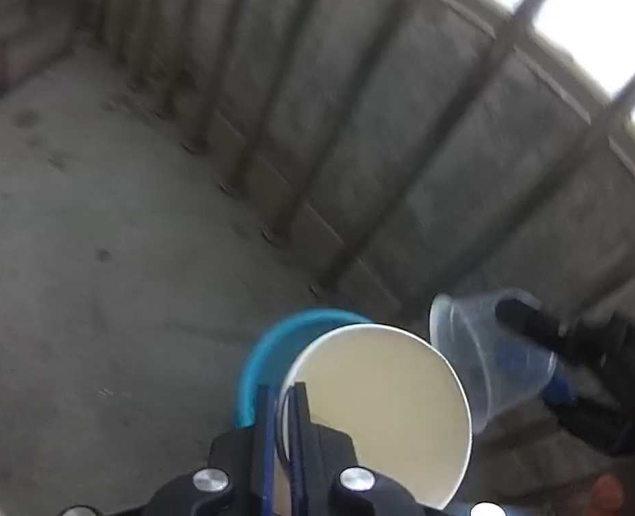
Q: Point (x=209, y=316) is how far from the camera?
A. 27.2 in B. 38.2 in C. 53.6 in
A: A
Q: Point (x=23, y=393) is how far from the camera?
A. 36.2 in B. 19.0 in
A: B
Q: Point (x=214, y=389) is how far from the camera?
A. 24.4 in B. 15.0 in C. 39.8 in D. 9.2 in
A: A
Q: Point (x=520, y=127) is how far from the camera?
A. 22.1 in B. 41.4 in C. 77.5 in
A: A
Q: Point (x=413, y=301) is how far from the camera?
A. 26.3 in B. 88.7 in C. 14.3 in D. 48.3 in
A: A
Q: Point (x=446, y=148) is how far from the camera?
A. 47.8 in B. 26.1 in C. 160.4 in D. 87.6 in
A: B
